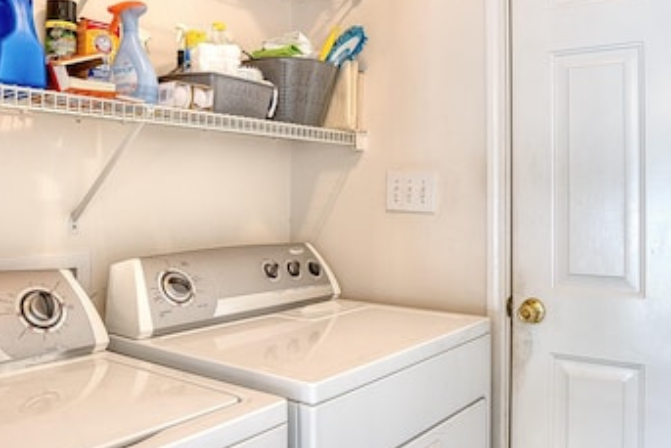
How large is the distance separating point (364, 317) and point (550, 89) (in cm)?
83

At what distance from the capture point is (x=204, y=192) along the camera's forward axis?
198 cm

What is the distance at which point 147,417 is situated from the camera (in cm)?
100

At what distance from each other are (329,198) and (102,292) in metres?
0.86

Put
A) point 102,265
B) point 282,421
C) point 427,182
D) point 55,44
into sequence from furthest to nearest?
point 427,182 > point 102,265 > point 55,44 > point 282,421

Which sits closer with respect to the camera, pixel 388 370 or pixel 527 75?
pixel 388 370

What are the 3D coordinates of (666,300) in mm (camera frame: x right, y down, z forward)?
(848, 196, 1718)

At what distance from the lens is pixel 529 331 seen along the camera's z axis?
1901mm

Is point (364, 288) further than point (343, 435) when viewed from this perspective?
Yes

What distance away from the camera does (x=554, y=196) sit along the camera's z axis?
6.09ft

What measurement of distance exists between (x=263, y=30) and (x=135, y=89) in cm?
89

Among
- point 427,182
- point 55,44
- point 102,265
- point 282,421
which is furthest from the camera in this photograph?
point 427,182

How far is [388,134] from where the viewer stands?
6.96 ft

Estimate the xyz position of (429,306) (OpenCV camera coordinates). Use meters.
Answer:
(0.29, 0.26, 2.05)

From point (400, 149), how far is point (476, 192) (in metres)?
0.29

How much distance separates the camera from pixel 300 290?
6.38 feet

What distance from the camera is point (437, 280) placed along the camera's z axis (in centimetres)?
203

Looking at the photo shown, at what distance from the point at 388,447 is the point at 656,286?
87cm

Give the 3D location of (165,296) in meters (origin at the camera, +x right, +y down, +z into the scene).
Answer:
(-0.41, 0.17, 1.53)

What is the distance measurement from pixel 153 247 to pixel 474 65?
1082mm

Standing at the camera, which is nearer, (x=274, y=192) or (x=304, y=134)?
(x=304, y=134)

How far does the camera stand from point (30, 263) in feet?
4.94

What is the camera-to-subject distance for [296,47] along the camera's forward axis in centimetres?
190
